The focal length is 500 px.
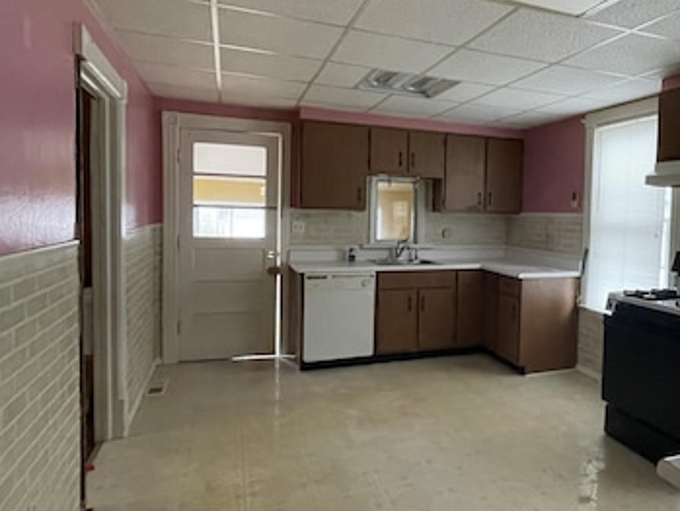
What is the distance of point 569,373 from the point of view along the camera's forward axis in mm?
4041

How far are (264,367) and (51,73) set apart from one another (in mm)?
3070

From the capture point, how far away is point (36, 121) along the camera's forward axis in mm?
1846

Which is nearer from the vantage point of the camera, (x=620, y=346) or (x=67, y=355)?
(x=67, y=355)

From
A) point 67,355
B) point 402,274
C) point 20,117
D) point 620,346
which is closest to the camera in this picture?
point 20,117

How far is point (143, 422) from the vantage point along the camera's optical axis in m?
3.53

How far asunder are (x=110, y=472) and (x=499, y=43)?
9.87 ft

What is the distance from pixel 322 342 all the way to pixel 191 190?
1.73 m

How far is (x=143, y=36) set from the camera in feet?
9.64

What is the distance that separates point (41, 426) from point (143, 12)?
1.83m

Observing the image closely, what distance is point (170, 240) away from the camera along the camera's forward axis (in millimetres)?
4675

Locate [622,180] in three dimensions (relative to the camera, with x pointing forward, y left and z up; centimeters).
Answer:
(358, -225, 60)

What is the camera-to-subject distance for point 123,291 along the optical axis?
3.23m

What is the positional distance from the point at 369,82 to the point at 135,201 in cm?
179

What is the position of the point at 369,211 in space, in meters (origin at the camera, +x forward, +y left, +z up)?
(5.01, -0.35, 0.44)

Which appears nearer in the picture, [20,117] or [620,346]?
[20,117]

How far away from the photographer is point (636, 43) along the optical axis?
230cm

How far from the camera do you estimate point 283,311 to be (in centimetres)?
491

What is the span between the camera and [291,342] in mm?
4850

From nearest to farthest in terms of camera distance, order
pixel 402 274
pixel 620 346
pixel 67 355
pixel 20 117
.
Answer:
pixel 20 117 < pixel 67 355 < pixel 620 346 < pixel 402 274

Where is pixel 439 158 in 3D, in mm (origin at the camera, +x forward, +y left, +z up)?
(4785, -1014, 952)

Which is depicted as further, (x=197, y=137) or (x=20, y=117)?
(x=197, y=137)

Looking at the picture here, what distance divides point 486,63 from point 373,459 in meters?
2.39
